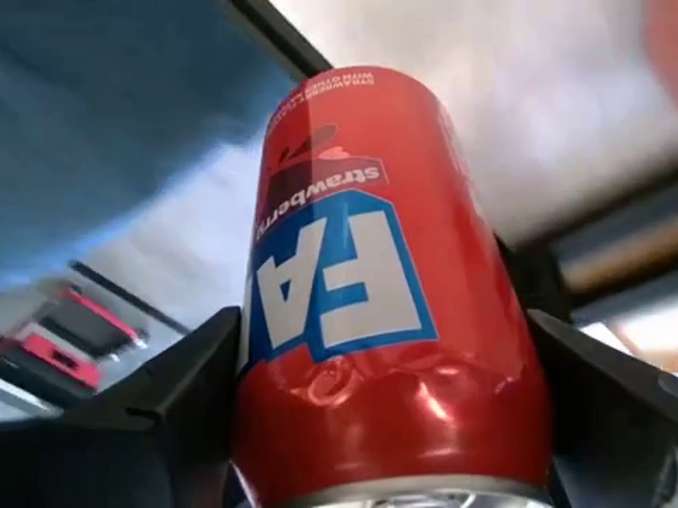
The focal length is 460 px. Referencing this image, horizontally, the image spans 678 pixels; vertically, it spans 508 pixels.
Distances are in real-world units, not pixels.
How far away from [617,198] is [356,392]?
0.759ft

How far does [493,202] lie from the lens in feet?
0.85

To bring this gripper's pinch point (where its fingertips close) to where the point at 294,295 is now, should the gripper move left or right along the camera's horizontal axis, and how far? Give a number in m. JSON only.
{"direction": "left", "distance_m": 0.023}

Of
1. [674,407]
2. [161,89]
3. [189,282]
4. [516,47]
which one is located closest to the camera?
[674,407]

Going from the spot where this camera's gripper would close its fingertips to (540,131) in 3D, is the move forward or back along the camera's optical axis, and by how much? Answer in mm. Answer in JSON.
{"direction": "forward", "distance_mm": 113}

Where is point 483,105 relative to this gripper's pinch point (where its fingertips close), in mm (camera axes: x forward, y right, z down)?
(108, 55, -90)

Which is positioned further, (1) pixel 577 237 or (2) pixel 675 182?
(1) pixel 577 237

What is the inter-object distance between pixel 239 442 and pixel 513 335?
0.168ft

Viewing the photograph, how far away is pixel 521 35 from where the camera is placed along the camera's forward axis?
0.19 m

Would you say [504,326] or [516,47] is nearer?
[504,326]

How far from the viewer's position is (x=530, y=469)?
7.1 cm

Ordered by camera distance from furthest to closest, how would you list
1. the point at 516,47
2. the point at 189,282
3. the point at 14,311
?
the point at 14,311
the point at 189,282
the point at 516,47

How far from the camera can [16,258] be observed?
377 millimetres

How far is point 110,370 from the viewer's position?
261.8 centimetres

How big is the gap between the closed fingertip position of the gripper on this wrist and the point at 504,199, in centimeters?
17.4

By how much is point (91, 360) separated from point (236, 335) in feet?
9.23

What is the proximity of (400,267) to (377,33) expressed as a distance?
0.16 meters

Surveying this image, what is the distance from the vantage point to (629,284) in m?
0.28

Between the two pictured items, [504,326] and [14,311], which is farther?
[14,311]

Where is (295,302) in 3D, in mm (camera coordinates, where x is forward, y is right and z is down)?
(84, -8, 9)

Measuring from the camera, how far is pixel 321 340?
0.08m

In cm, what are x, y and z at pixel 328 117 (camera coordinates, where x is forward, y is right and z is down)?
(11.3, -0.2, -3.3)

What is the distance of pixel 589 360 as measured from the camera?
3.03 inches

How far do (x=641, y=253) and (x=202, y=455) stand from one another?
28.0 centimetres

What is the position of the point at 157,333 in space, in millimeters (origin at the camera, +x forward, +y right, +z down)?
(2495, -969, 427)

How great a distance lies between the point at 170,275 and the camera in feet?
6.99

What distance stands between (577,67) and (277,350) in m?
0.19
